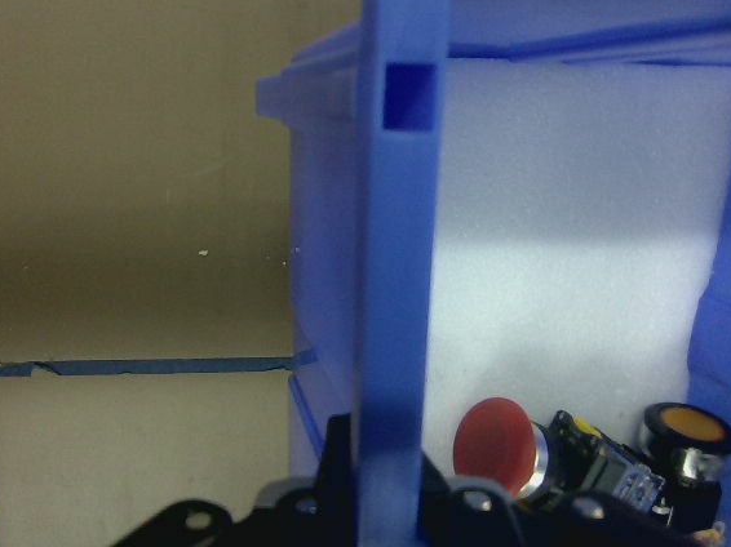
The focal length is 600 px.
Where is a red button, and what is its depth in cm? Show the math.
Position in the image: (495, 439)
Opposite edges: (457, 427), (536, 458)
Span in pixels = √((536 - 457)² + (458 - 427)²) = 85 px
Actual span ≈ 3.0 cm
Distance = focal length · actual span / span in pixels = 600 · 3.0 / 85 = 21.2 cm
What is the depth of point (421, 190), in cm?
9.5
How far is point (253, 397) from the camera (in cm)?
39.3
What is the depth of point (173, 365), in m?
0.378
